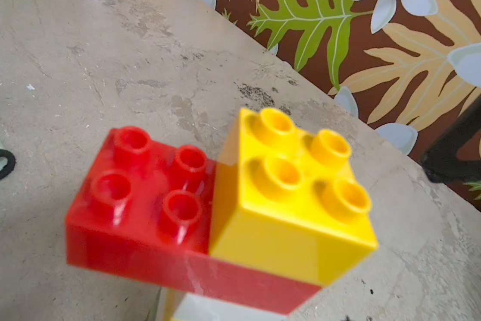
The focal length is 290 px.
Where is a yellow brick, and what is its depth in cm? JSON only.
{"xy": [291, 204], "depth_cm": 5.8}
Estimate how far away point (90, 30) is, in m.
0.372
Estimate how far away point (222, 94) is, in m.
0.385
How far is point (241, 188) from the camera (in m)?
0.056
